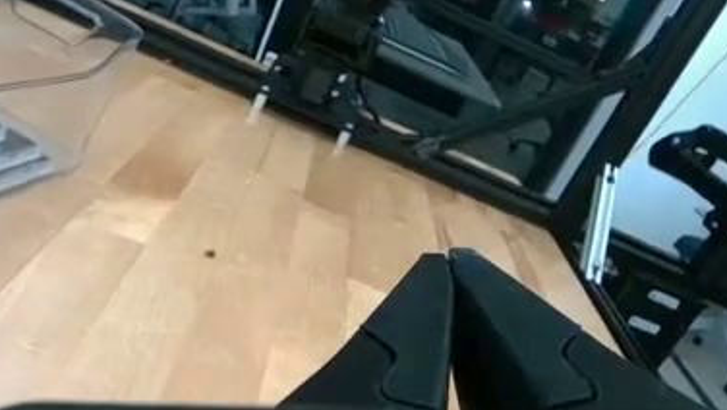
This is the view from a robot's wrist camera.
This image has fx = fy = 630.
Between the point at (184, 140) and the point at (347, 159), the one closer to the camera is the point at (184, 140).
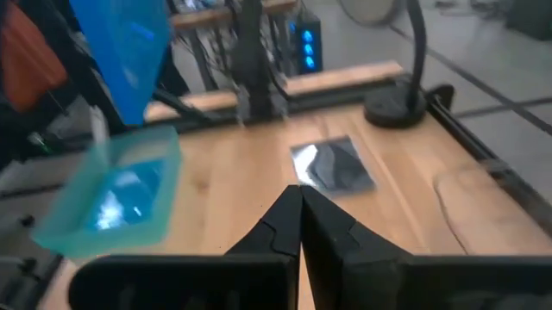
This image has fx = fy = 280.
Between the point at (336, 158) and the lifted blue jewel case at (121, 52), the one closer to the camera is the lifted blue jewel case at (121, 52).
